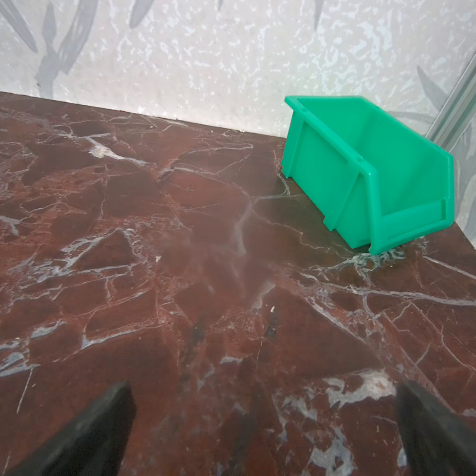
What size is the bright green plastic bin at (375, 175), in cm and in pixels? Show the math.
Physical size ~ 17.8 cm
Opposite edges: (285, 175), (453, 175)
Apparent size = 453 - 285 = 168 px
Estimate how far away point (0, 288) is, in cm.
18.4
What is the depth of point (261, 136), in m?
0.395
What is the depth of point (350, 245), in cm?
27.4
